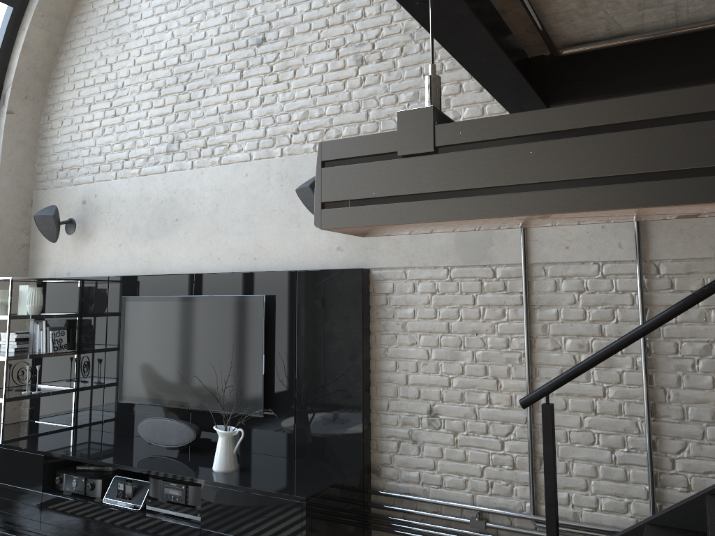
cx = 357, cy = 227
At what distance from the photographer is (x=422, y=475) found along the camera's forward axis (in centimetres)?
353

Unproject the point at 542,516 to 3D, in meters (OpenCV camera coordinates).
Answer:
(0.96, 1.49, 3.20)

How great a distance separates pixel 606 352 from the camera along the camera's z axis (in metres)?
2.28

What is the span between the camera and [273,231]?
13.8 ft

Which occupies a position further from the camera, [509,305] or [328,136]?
[328,136]

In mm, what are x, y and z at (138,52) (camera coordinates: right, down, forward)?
(-1782, -1426, 5029)

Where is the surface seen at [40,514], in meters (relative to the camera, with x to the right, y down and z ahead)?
(-2.06, 1.85, 4.00)

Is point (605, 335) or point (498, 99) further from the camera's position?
point (605, 335)

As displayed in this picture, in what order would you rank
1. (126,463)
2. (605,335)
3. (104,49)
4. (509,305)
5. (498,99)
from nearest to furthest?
(498,99) → (605,335) → (509,305) → (126,463) → (104,49)

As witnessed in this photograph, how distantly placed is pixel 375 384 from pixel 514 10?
241cm

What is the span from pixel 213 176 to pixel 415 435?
2.30 meters

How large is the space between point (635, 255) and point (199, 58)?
11.1 ft

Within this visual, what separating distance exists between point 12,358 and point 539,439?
361 cm

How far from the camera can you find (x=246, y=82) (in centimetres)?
445

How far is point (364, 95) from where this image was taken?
397 centimetres

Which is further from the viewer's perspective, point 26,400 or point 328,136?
point 26,400

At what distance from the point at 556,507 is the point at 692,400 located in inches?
42.2

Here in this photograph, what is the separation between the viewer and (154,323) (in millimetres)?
4428

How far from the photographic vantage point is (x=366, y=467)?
12.0 ft

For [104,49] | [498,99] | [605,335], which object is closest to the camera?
[498,99]

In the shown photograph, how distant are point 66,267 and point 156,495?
7.74 feet

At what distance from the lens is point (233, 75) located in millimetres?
4516

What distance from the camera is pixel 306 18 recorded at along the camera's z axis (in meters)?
4.25
